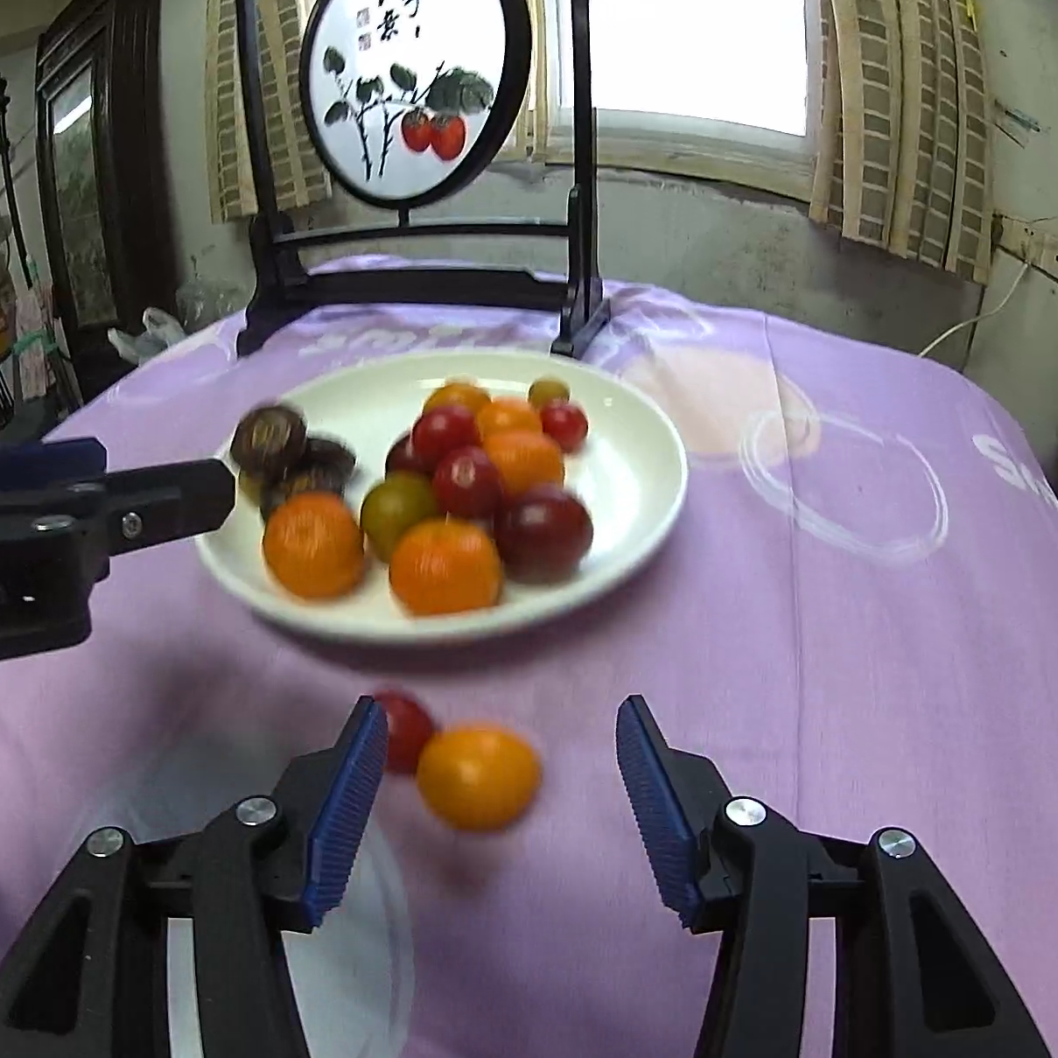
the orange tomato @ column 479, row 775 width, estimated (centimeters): 3.8
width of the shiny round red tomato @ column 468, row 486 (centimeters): 2.9
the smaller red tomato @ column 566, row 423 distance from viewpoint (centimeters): 29.3
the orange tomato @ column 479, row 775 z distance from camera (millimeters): 151
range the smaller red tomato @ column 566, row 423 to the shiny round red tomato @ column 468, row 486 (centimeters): 10.6
